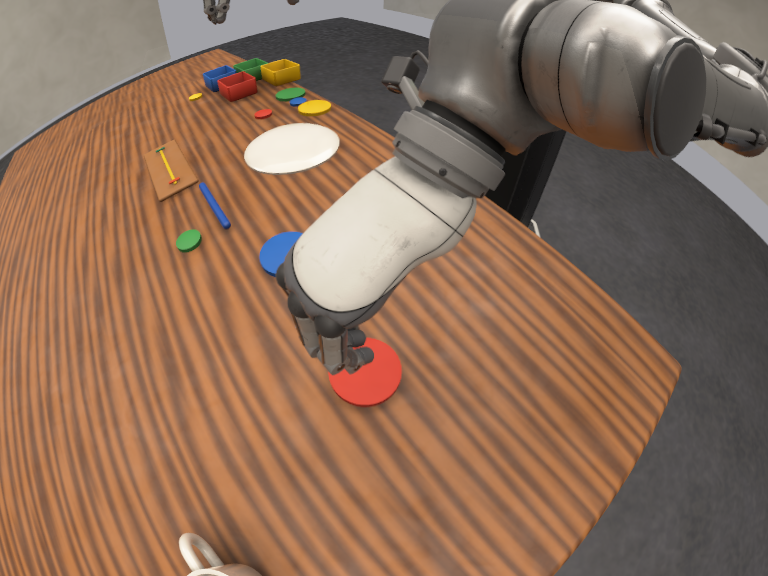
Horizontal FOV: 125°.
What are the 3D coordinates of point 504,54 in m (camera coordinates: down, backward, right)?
(-0.098, -0.119, 0.051)

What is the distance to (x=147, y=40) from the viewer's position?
3.38 metres

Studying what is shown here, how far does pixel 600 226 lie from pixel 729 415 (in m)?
1.26

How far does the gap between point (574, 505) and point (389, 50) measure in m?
4.35

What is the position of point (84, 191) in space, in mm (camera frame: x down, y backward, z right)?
(-210, -546, -650)

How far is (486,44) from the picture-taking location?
0.12 m

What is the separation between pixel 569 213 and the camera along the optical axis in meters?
1.75

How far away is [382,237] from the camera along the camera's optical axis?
175 mm

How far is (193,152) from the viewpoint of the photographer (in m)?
0.60

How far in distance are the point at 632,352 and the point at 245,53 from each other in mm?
4877

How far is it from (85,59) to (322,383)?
5875mm

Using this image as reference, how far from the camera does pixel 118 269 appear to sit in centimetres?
42.2

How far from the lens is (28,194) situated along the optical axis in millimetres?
564

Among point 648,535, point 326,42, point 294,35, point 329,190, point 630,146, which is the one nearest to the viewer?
point 630,146

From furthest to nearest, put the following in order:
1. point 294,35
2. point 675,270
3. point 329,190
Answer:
point 294,35, point 675,270, point 329,190

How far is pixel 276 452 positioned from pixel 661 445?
1.47 metres

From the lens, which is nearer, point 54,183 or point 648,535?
point 54,183

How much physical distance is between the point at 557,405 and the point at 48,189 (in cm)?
111.6

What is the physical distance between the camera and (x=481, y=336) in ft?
1.25

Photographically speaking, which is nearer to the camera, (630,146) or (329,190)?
(630,146)

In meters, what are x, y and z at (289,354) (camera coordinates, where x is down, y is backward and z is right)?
(0.071, -0.360, -0.101)

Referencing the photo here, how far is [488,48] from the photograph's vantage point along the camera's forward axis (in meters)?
0.12

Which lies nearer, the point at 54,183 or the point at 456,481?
the point at 456,481
